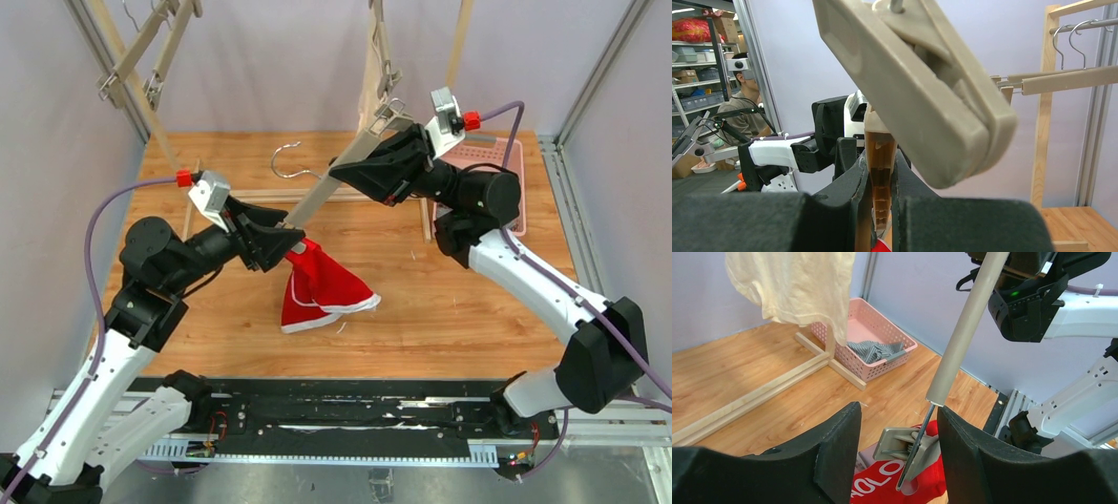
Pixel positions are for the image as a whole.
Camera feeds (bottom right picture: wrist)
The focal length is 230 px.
> Which of the cream garment at (796,283) and the pink basket at (885,368) is at the front, depth-wise? Reply in plain English.
Of the cream garment at (796,283) and the pink basket at (885,368), the shallower in depth is the cream garment.
> quick q: the surface at (682,405) under 7 inches from the cam?
No.
> Estimate depth: the surface at (938,294). Use inches. Reply in plain English.
The surface at (938,294) is at a depth of 32.7 inches.
